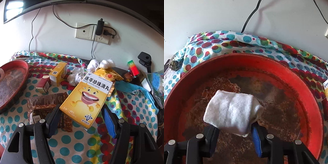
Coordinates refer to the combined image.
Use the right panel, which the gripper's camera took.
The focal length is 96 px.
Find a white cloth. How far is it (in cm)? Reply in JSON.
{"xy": [232, 111], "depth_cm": 9.9}
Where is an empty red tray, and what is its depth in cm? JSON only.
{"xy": [306, 98], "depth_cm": 17.8}
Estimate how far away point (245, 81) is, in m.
0.220
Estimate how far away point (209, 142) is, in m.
0.070
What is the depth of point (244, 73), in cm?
23.0
